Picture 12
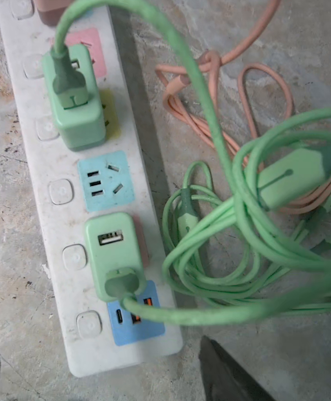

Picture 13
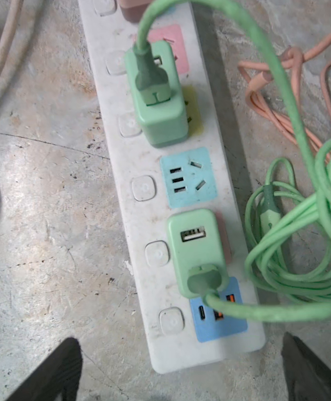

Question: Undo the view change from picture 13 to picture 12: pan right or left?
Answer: left

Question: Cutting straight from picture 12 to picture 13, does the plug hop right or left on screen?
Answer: right

